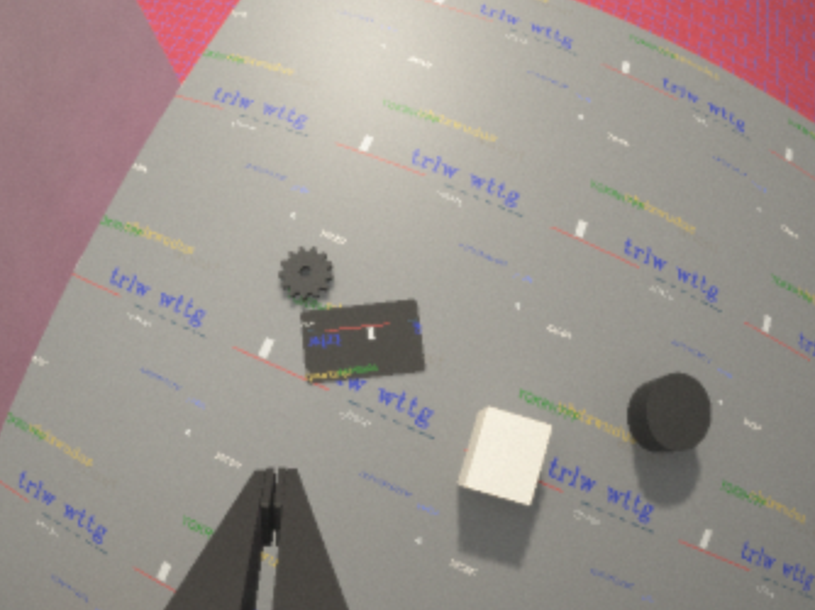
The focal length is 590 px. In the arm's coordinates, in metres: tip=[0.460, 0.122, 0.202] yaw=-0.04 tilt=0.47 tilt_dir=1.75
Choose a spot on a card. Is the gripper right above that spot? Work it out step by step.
Card: at (362, 340)
Spot straight below the gripper: (346, 474)
Error right in the picture ~ 0.014 m
Error up in the picture ~ 0.096 m
Picture right, in the arm's axes = (cos(yaw), sin(yaw)) = (cos(-0.04), sin(-0.04)) = (0.999, -0.040)
Picture up, in the arm's axes = (-sin(yaw), cos(yaw)) = (0.040, 0.999)
Move = error right * picture right + error up * picture up = 0.014 * (0.999, -0.040) + 0.096 * (0.040, 0.999) = (0.018, 0.095) m
Goal = tip + move = (0.460, 0.122) + (0.018, 0.095) = (0.478, 0.217) m
Distance to move = sqrt(0.018**2 + 0.095**2) = 0.097 m
Lined up (within 0.02 m)? 0.097 >= 0.02, so no
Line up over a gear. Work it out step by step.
Gear: at (313, 279)
Spot straight below the gripper: (346, 474)
Error right in the picture ~ -0.021 m
Error up in the picture ~ 0.141 m
Picture right, in the arm's axes = (cos(yaw), sin(yaw)) = (cos(-0.04), sin(-0.04)) = (0.999, -0.040)
Picture up, in the arm's axes = (-sin(yaw), cos(yaw)) = (0.040, 0.999)
Move = error right * picture right + error up * picture up = -0.021 * (0.999, -0.040) + 0.141 * (0.040, 0.999) = (-0.015, 0.142) m
Goal = tip + move = (0.460, 0.122) + (-0.015, 0.142) = (0.445, 0.264) m
Distance to move = sqrt((-0.015)**2 + 0.142**2) = 0.143 m
Lined up to begin with (within 0.02 m)? 0.143 >= 0.02, so no
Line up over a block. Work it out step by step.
Block: at (503, 455)
Spot straight below the gripper: (346, 474)
Error right in the picture ~ 0.104 m
Error up in the picture ~ 0.009 m
Picture right, in the arm's axes = (cos(yaw), sin(yaw)) = (cos(-0.04), sin(-0.04)) = (0.999, -0.040)
Picture up, in the arm's axes = (-sin(yaw), cos(yaw)) = (0.040, 0.999)
Move = error right * picture right + error up * picture up = 0.104 * (0.999, -0.040) + 0.009 * (0.040, 0.999) = (0.104, 0.005) m
Goal = tip + move = (0.460, 0.122) + (0.104, 0.005) = (0.564, 0.127) m
Distance to move = sqrt(0.104**2 + 0.005**2) = 0.104 m
Lined up to begin with (within 0.02 m)? 0.104 >= 0.02, so no
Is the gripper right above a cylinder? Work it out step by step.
Cylinder: at (669, 413)
Spot straight below the gripper: (346, 474)
Error right in the picture ~ 0.228 m
Error up in the picture ~ 0.029 m
Picture right, in the arm's axes = (cos(yaw), sin(yaw)) = (cos(-0.04), sin(-0.04)) = (0.999, -0.040)
Picture up, in the arm's axes = (-sin(yaw), cos(yaw)) = (0.040, 0.999)
Move = error right * picture right + error up * picture up = 0.228 * (0.999, -0.040) + 0.029 * (0.040, 0.999) = (0.229, 0.020) m
Goal = tip + move = (0.460, 0.122) + (0.229, 0.020) = (0.689, 0.142) m
Distance to move = sqrt(0.229**2 + 0.020**2) = 0.230 m
Lined up (within 0.02 m)? 0.230 >= 0.02, so no
